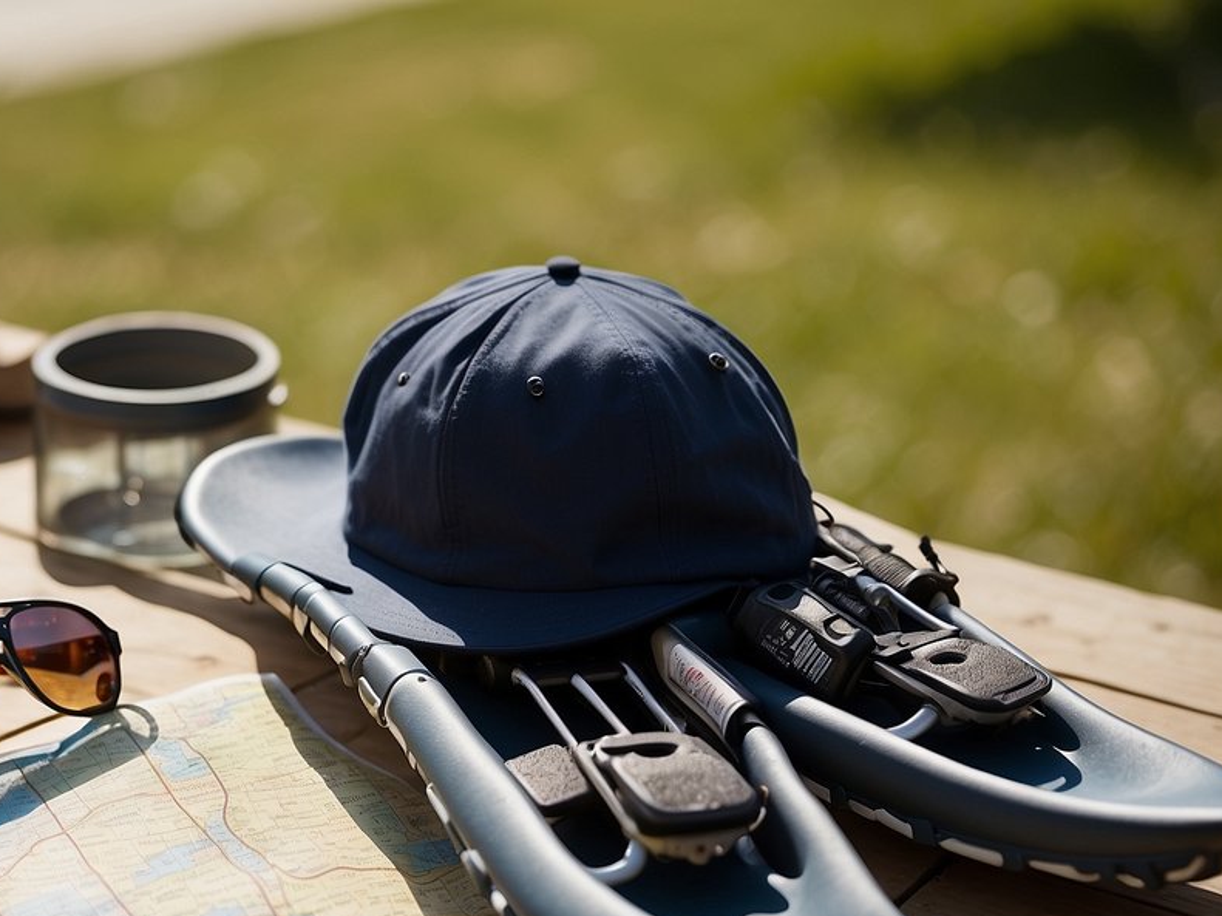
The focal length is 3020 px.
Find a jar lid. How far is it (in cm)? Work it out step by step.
Location: (158, 371)
Opposite edges: (34, 371), (280, 371)
Span in pixels = 280 − 34 = 246 px
Real span ≈ 13.0 cm
Distance = focal length × real span ÷ span in pixels = 3020 × 13.0 ÷ 246 = 159.6 cm
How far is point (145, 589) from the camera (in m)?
1.552
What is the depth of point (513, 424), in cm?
131.2
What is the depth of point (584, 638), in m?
1.286
